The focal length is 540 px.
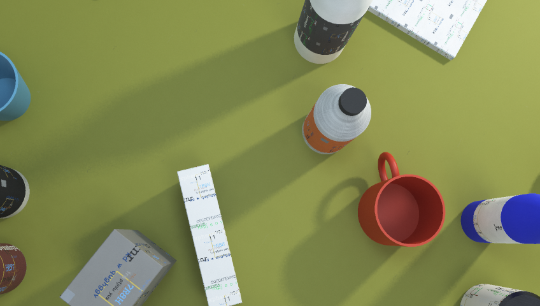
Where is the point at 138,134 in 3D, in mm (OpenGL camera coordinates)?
(-186, 26, -755)

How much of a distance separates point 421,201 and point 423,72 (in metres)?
0.197

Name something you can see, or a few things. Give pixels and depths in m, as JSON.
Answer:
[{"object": "bottle", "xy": [336, 118], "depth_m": 0.629}, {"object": "mug", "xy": [401, 208], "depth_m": 0.764}, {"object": "box", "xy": [120, 272], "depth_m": 0.575}]

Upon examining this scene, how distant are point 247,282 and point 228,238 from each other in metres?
0.065

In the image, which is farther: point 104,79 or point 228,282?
point 104,79

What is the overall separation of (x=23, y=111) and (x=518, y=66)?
727 mm

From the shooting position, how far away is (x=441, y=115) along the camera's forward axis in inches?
31.26

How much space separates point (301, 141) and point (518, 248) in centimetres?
34.8

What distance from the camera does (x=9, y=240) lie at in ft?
2.363

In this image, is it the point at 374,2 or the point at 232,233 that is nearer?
the point at 232,233

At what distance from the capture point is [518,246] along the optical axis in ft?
2.534

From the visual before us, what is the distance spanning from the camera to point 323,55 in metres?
0.753

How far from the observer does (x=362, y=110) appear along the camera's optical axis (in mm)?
601

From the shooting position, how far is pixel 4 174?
0.658 m

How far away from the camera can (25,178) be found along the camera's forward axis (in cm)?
73.0

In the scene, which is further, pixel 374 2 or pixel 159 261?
pixel 374 2

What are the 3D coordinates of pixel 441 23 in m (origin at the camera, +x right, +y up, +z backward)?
(0.257, 0.193, -0.801)

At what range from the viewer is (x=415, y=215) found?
0.764 metres
